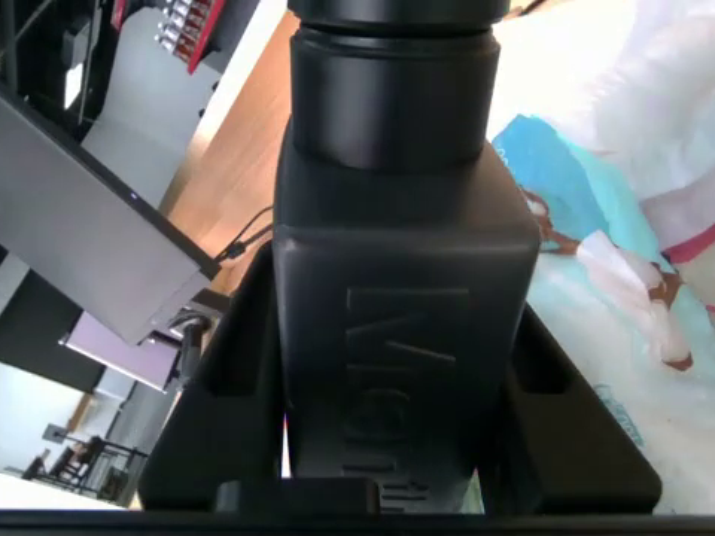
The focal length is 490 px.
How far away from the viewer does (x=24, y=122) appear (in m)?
0.371

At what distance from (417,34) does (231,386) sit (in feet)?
0.196

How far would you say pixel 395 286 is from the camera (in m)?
0.065

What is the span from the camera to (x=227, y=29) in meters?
1.985

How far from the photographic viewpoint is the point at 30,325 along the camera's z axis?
269.9cm

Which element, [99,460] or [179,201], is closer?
[179,201]

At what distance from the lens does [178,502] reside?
62 millimetres

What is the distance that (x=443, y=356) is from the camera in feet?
0.240

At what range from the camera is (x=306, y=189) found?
6.8cm

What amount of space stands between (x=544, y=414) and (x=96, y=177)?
395 millimetres

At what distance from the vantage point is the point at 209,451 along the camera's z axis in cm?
6.8

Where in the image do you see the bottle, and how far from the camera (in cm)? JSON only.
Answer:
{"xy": [389, 224], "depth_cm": 6.3}

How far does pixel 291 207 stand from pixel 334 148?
0.49 inches

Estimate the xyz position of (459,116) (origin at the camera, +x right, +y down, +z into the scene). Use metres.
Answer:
(0.014, -0.021, 0.069)

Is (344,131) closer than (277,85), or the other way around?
(344,131)

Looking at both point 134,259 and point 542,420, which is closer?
point 542,420

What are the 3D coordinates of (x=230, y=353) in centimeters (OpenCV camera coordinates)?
(-2.3, 1.5, 8.6)

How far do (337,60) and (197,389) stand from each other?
2.10 inches
